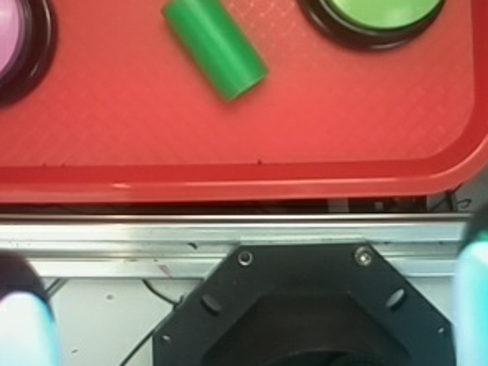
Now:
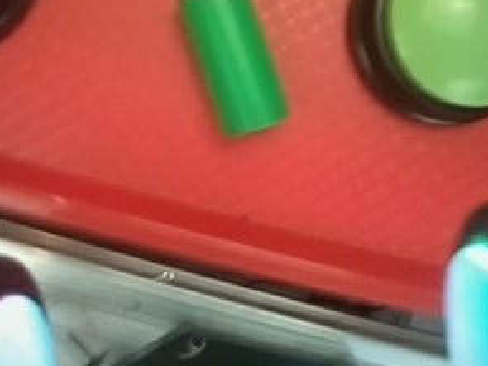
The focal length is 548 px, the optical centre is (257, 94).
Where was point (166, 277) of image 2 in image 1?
[210, 219]
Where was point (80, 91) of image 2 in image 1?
[109, 102]
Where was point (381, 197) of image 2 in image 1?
[359, 118]
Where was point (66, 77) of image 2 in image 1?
[96, 94]
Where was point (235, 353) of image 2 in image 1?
[277, 258]
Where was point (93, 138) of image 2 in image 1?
[129, 134]
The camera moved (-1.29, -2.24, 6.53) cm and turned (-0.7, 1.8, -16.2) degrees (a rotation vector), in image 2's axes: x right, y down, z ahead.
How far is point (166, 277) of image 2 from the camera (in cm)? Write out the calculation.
Same point in image 1: (210, 219)
Lens distortion: small
Corrected for the turn = (210, 219) rotated by (0.7, -1.8, 16.2) degrees = (161, 192)
Parallax in y = 192 − 277 = -85 px
Pixels from centre = 192 − 94 = 98 px
Depth = (focal length × move down − pixels from centre × move ahead) / parallax = (548 × (-2.24) − 98 × 6.53) / (-85) = (-1227.52 − 639.94) / (-85) = -1867.46 / (-85) = 22.0 cm
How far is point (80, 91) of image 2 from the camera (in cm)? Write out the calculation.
Same point in image 1: (109, 102)
Lens distortion: small
Corrected for the turn = (109, 102) rotated by (0.7, -1.8, 16.2) degrees = (95, 51)
Parallax in y = 51 − 91 = -40 px
Pixels from centre = 51 − 94 = -43 px
Depth = (focal length × move down − pixels from centre × move ahead) / parallax = (548 × (-2.24) − (-43) × 6.53) / (-40) = (-1227.52 − (-280.79)) / (-40) = -946.73 / (-40) = 23.7 cm
